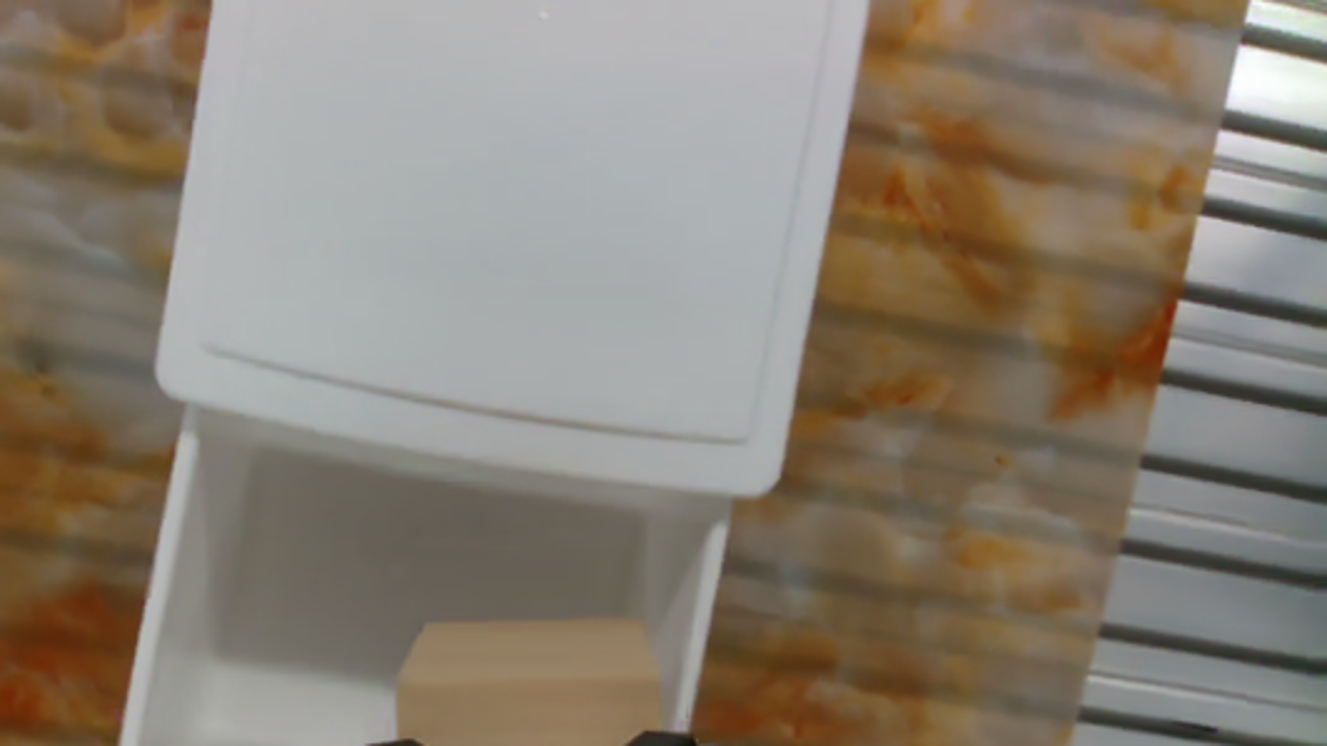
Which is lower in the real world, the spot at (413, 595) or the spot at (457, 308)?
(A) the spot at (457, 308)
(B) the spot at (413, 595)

(B) the spot at (413, 595)

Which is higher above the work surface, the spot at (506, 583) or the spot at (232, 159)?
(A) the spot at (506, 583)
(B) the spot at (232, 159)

(B) the spot at (232, 159)

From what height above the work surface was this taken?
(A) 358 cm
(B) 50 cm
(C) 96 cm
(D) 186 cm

(B) 50 cm

